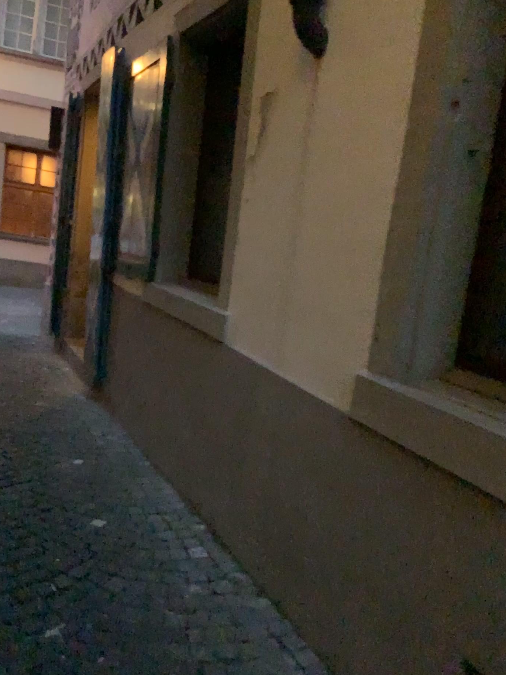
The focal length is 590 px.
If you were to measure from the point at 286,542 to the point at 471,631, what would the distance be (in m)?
0.89

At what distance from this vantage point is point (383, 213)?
1867 mm

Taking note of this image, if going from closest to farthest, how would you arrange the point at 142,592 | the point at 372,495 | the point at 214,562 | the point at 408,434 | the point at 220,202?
the point at 408,434, the point at 372,495, the point at 142,592, the point at 214,562, the point at 220,202

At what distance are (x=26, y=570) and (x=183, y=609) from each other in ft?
2.20

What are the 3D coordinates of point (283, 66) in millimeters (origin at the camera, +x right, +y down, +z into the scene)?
(130, -1149, 2487)

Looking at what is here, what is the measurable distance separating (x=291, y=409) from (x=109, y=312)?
110 inches

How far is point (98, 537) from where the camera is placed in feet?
8.81

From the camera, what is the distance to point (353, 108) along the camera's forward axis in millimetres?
2036

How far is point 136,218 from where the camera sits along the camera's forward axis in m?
4.17

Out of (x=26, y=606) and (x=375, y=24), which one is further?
(x=26, y=606)

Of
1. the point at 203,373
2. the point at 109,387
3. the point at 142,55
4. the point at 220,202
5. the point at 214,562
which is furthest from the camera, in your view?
the point at 109,387

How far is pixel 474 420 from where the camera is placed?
4.93 ft

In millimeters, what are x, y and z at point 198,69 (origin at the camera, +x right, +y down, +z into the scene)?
(-340, -1654, 3615)

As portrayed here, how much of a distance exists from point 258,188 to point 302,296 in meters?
0.64

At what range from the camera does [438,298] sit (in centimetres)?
175

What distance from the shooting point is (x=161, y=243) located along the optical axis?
3.83m

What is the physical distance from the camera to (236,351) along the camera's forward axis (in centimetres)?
274

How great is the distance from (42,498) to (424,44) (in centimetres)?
264

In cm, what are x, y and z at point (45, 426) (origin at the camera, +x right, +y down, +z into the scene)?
(-143, 61, 407)

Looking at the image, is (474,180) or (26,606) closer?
(474,180)

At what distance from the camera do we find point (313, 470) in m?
2.13

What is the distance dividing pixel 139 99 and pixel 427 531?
3721 mm

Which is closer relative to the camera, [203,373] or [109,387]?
[203,373]
